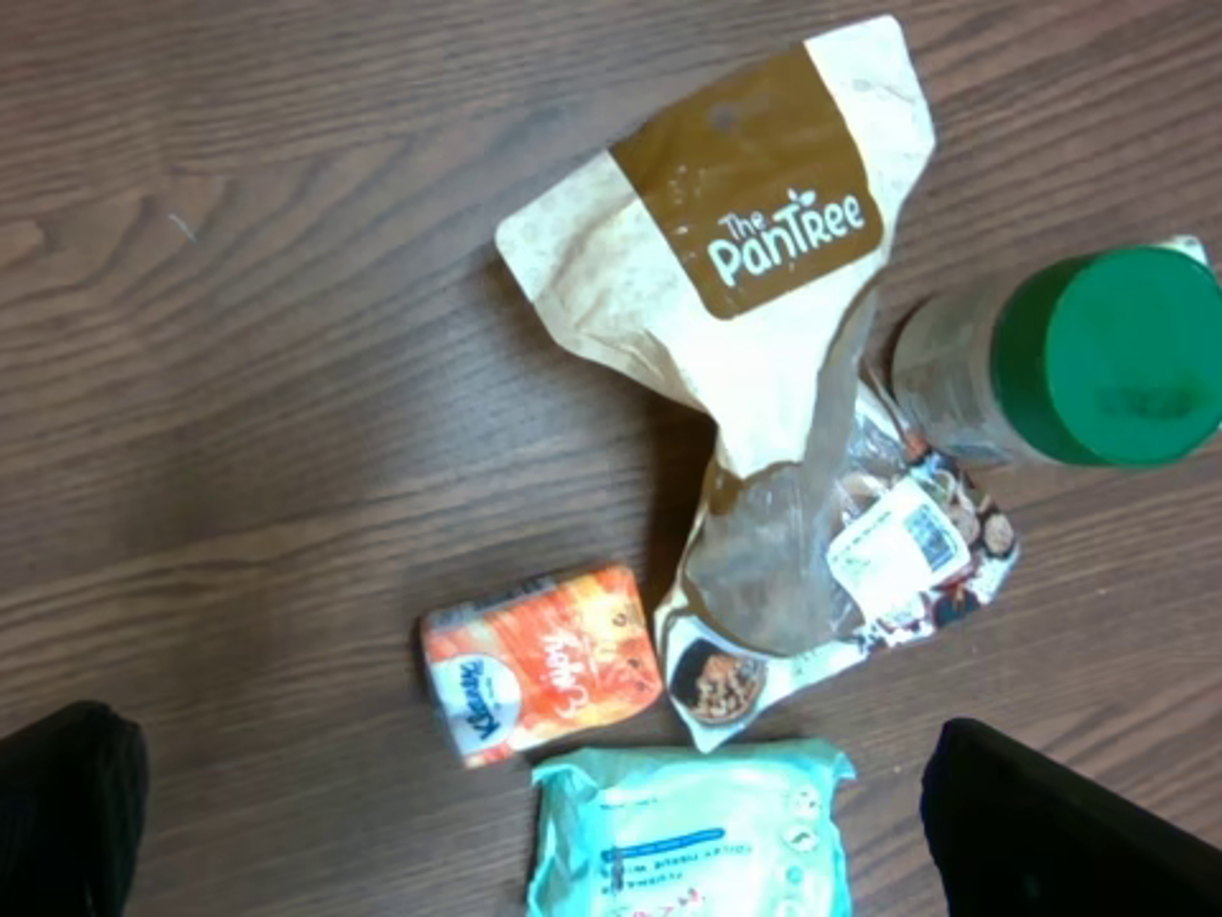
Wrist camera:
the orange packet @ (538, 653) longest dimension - 8 centimeters
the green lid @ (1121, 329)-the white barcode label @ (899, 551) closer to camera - the green lid
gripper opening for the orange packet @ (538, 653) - 5 centimeters
